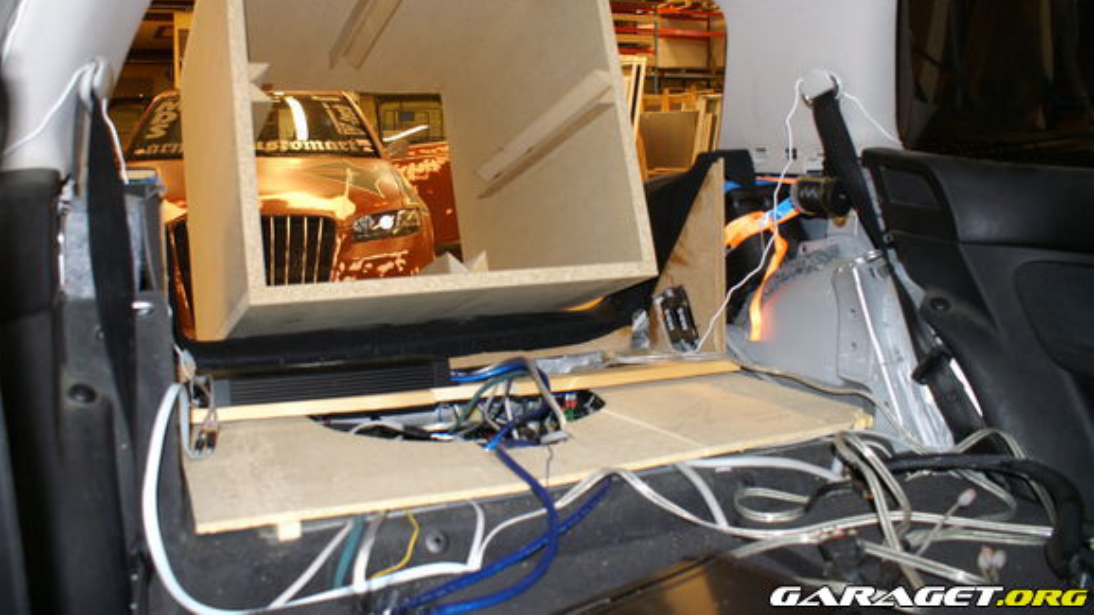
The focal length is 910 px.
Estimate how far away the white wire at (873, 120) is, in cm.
145.0
